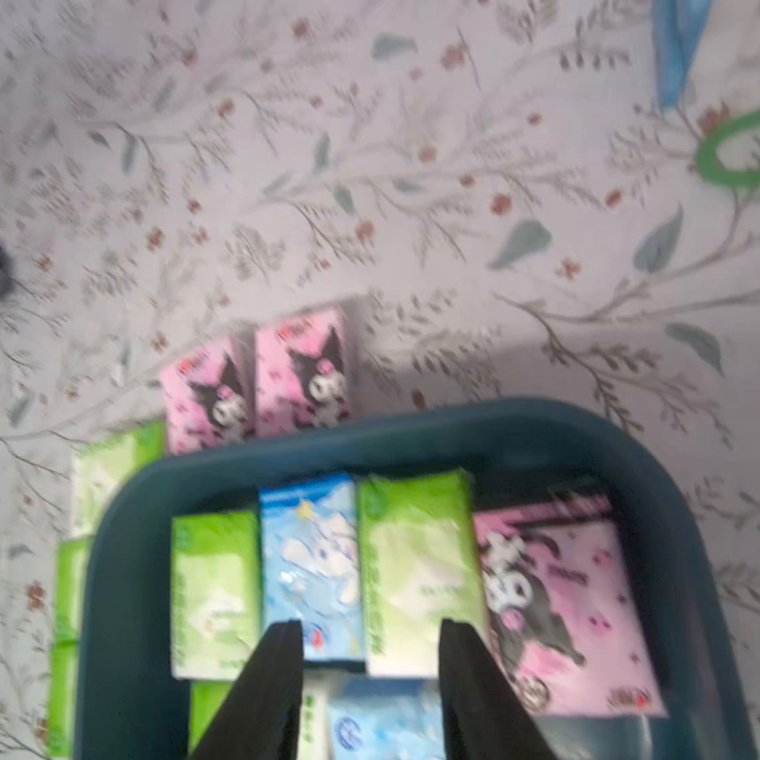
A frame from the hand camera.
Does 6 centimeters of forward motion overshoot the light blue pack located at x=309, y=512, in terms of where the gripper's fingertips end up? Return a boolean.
false
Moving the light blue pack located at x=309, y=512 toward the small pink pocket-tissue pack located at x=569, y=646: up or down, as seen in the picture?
down
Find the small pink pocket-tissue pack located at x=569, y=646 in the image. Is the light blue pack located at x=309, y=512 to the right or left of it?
left
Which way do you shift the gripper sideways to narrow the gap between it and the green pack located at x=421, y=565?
right
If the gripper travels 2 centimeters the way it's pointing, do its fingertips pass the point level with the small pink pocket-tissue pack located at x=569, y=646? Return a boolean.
false
